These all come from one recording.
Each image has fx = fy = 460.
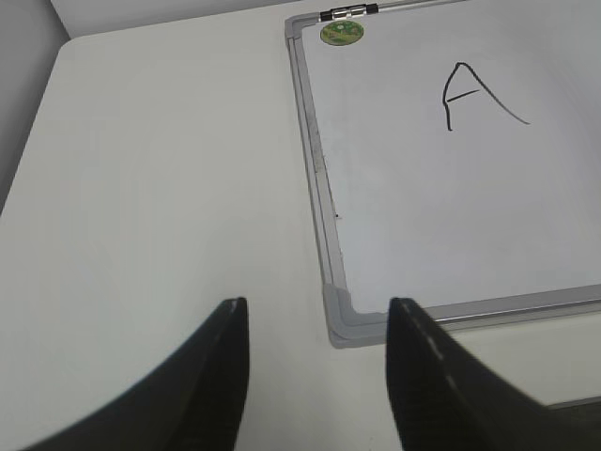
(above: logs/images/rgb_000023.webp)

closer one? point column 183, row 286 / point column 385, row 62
Point column 183, row 286
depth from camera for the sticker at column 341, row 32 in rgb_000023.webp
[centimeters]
59.0 cm
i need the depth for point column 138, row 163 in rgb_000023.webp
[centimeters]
49.0 cm
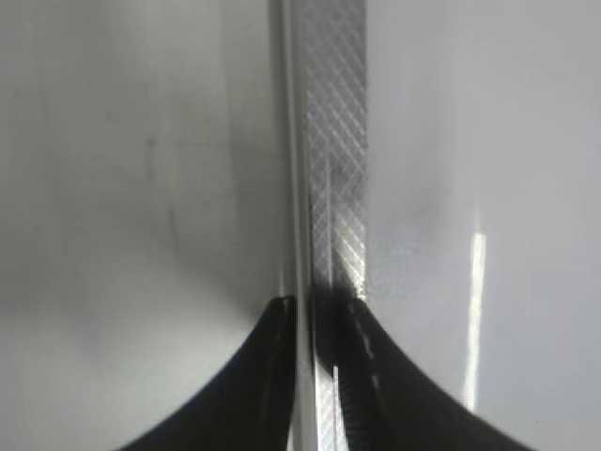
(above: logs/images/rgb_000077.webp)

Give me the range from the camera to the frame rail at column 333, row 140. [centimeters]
10.4 cm
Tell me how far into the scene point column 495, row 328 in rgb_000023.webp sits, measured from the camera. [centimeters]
34.4 cm
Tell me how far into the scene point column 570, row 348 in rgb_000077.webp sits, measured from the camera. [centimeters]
14.6 cm
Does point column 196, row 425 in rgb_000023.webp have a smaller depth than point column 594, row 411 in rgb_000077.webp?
Yes
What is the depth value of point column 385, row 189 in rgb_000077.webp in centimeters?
11.5 cm
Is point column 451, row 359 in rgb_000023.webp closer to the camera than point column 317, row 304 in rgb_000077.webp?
Yes
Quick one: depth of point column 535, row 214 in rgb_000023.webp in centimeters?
39.4 cm
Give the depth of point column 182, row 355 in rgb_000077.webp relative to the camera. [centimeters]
11.9 cm
